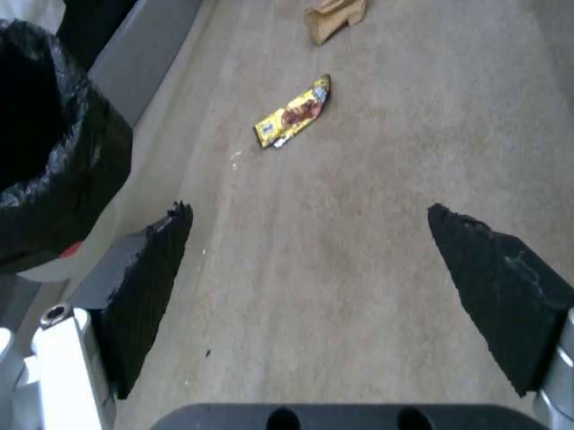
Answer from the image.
- Given 0.8 m, is the spot at pixel x=338, y=265 nearer the camera than that? Return a boolean.
- True
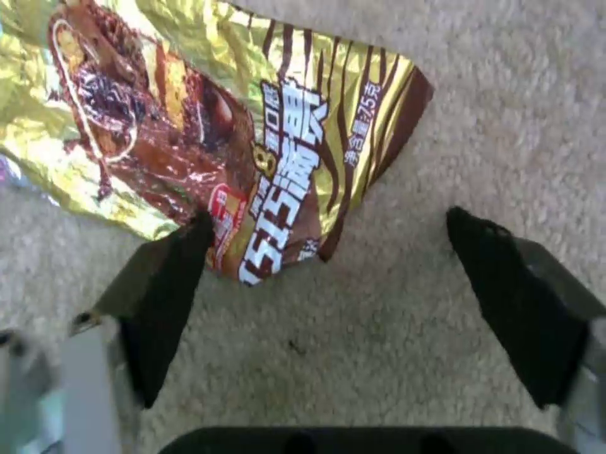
- Given 0.2 m, is the spot at pixel x=71, y=157 nearer the camera than that? Return a boolean.
- True
